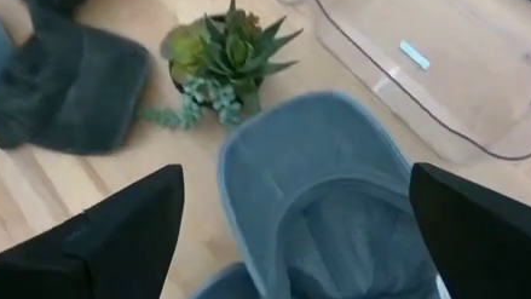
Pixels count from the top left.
If you slide a sheet of paper down over the printed photo from its top edge, which of the small potted succulent at pixel (x=223, y=56) or the grey-blue cap at pixel (x=334, y=200) gets hidden first?
=> the small potted succulent
To shift a digital zoom from framing the grey-blue cap at pixel (x=334, y=200) to framing the small potted succulent at pixel (x=223, y=56), which horizontal direction must the view pan in the image, left or right?
=> left
From the camera's view, to catch the grey-blue cap at pixel (x=334, y=200) before it topples sideways into the small potted succulent at pixel (x=223, y=56), put the support on its left or right side?
=> left
Which of the small potted succulent at pixel (x=223, y=56) or the grey-blue cap at pixel (x=334, y=200) has the larger y coordinate if y increases upward in the image?
=> the small potted succulent
